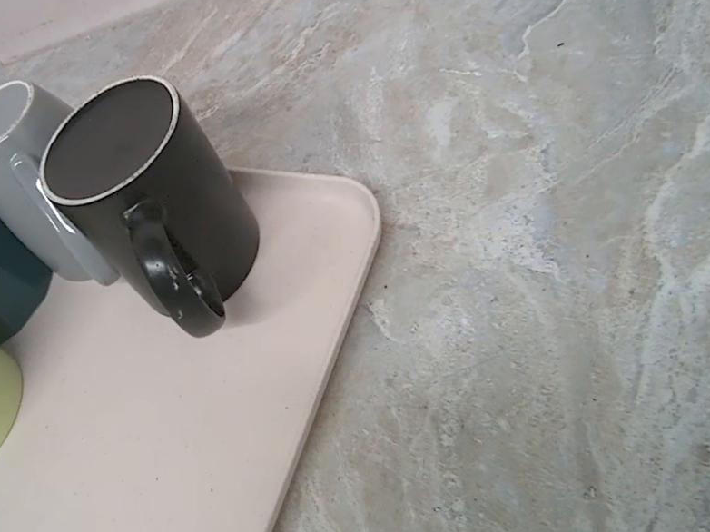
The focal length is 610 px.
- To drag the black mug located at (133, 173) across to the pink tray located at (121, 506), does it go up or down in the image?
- down
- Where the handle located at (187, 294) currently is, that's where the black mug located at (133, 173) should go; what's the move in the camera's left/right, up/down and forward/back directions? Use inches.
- right 1.0 in, down 2.0 in and back 0.2 in
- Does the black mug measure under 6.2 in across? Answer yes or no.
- yes
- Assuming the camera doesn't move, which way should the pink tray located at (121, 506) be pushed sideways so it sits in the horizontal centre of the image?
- right
